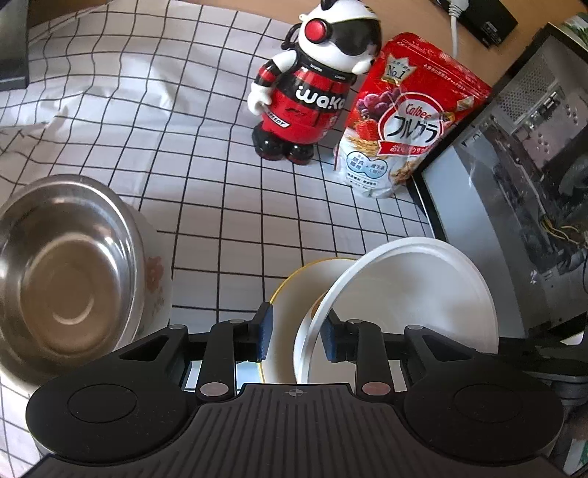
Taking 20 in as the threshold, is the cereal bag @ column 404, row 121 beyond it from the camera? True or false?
false

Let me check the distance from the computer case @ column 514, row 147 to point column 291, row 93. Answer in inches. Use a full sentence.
The segment joining the computer case @ column 514, row 147 and point column 291, row 93 has a length of 14.1 in.

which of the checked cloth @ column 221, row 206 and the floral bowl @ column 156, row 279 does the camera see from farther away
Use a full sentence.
Of the checked cloth @ column 221, row 206 and the floral bowl @ column 156, row 279, the more remote from the camera is the checked cloth.

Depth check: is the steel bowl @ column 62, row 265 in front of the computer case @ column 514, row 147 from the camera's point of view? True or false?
true

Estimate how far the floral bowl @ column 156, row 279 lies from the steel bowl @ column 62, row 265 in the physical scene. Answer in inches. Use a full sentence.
The distance from the steel bowl @ column 62, row 265 to the floral bowl @ column 156, row 279 is 3.9 in.

